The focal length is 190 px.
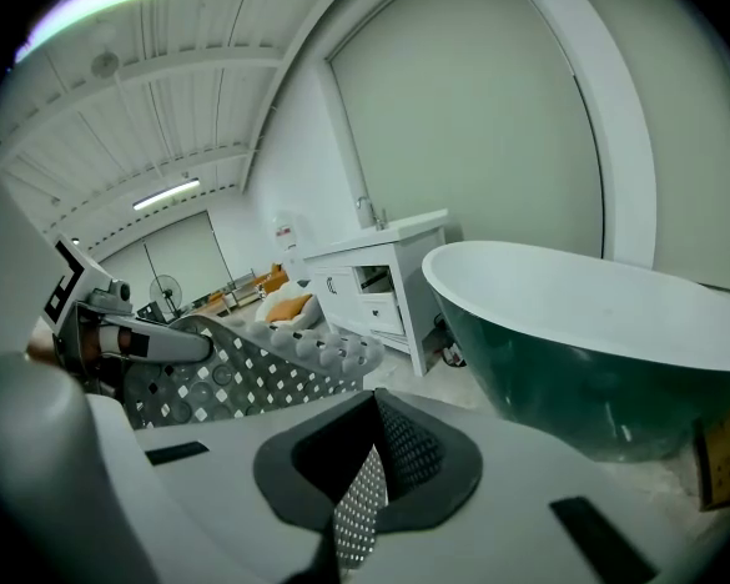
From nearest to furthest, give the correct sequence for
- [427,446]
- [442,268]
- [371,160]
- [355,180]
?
1. [427,446]
2. [442,268]
3. [371,160]
4. [355,180]

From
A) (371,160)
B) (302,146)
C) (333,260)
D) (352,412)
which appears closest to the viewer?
(352,412)

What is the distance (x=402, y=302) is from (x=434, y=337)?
599 mm

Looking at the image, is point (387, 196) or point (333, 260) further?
point (387, 196)

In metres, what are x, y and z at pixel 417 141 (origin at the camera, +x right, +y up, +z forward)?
(0.315, 0.949, 0.988)

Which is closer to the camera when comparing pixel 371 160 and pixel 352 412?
pixel 352 412

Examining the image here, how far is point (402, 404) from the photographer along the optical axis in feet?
0.280

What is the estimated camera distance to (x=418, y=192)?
1.155m

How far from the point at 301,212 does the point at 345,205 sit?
0.872m

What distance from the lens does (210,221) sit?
3.621 meters

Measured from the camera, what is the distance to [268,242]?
11.853ft

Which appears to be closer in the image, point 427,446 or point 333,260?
point 427,446

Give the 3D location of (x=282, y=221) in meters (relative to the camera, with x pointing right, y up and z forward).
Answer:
(-1.045, 0.894, 2.238)

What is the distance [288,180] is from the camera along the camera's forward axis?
2.082 m

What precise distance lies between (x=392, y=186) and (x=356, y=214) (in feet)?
1.224

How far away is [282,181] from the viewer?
2206mm

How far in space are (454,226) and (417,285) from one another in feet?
1.772

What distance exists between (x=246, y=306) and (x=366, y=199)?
13.185 ft

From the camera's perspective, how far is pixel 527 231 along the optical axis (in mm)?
778

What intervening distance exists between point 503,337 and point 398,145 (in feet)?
4.377

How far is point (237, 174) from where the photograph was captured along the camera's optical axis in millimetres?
3372

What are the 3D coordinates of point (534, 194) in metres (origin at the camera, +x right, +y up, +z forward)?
(0.827, 0.496, 0.675)

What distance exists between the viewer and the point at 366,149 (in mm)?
1280
